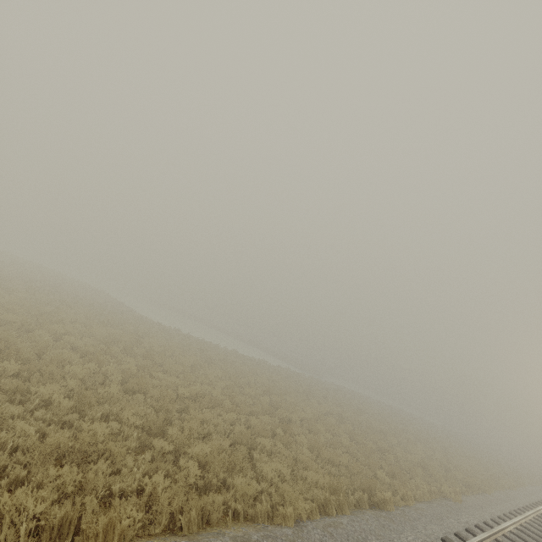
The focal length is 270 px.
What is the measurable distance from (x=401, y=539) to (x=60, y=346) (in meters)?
13.0

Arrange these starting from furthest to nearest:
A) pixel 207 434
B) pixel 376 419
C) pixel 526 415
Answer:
1. pixel 526 415
2. pixel 376 419
3. pixel 207 434

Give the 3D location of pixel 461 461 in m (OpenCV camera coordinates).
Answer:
(14.92, 14.99, 21.27)

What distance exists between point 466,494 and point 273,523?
13902 millimetres

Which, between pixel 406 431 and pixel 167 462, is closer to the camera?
pixel 167 462

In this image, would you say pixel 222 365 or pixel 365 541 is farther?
pixel 222 365

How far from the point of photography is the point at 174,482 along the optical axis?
234 inches

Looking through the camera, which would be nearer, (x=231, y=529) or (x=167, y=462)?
(x=231, y=529)

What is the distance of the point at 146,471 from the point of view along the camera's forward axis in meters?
6.00

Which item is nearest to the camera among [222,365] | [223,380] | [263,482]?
[263,482]

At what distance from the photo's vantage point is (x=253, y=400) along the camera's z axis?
589 inches

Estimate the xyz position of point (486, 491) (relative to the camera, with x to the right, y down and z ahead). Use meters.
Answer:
(12.11, 12.40, 15.23)

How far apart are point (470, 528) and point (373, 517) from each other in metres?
4.08

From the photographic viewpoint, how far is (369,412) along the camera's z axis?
27672 mm

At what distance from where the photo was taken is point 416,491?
1098 centimetres

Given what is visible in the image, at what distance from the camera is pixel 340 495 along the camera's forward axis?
824cm

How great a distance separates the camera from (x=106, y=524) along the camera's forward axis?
3.90 m

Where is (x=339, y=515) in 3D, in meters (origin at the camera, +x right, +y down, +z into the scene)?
(1.80, 6.44, 7.14)

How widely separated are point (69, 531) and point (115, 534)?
2.76 feet
